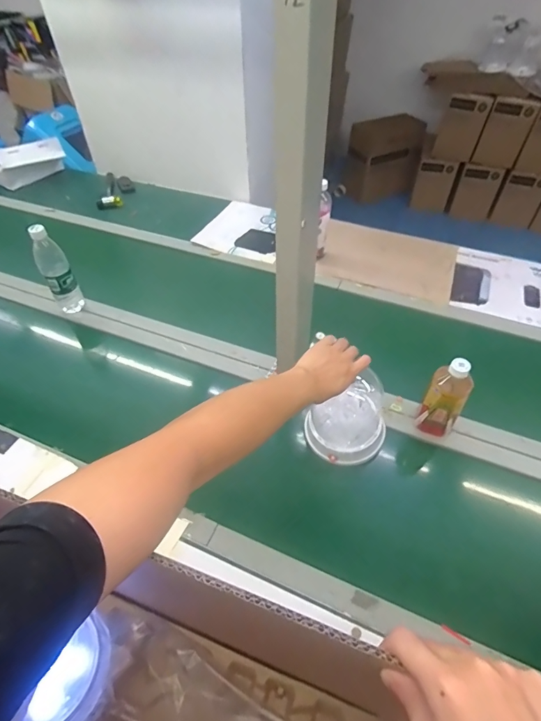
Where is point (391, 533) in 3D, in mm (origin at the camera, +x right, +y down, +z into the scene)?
(239, 341, 777)

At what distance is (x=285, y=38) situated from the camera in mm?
408

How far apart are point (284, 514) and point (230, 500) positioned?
11.5 cm

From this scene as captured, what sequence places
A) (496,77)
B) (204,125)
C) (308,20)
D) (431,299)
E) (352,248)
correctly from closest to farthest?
(308,20) → (431,299) → (352,248) → (204,125) → (496,77)

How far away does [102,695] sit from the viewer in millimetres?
487

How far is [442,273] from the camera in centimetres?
112.2

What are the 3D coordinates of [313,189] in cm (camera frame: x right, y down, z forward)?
(6.0, -23.8, 54.7)

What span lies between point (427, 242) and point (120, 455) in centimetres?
120.0

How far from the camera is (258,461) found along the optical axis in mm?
830

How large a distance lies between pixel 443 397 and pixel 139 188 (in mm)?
1322

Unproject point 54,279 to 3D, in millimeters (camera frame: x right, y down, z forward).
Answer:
(-527, -198, 958)

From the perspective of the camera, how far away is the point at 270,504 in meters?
0.817

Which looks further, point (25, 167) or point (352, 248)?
point (25, 167)

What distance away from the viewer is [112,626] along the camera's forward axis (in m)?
0.528

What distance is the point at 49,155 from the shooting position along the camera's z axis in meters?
1.478

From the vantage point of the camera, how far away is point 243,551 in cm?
65.8

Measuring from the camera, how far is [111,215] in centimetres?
142.4

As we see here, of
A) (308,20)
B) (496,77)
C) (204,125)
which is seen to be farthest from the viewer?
(496,77)

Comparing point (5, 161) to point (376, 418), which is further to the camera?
point (5, 161)

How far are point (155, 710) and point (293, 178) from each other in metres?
0.700

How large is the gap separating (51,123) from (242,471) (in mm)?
1815

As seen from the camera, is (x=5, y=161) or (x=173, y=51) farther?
(x=5, y=161)

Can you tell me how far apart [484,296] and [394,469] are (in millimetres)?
552
